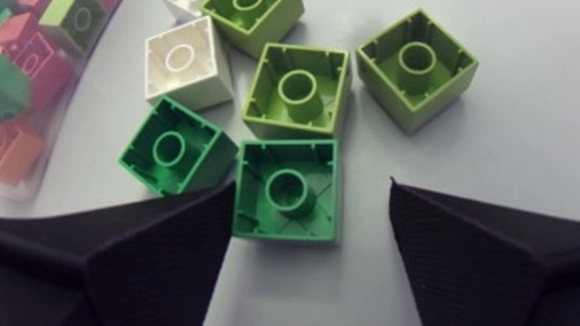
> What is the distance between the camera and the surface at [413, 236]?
About 95 millimetres
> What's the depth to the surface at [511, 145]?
About 120 millimetres
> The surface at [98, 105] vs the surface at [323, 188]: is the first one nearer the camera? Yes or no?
No
